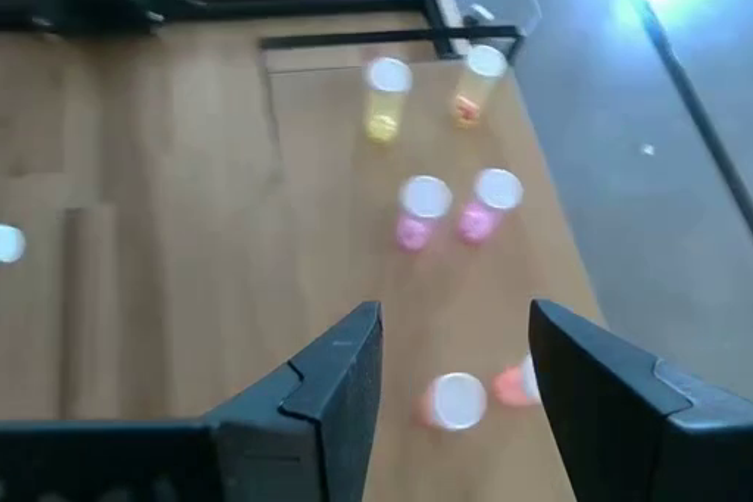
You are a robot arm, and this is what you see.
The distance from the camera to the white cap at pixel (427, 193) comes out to 0.270 metres.
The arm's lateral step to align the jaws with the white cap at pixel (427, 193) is 0.006 metres to the left.
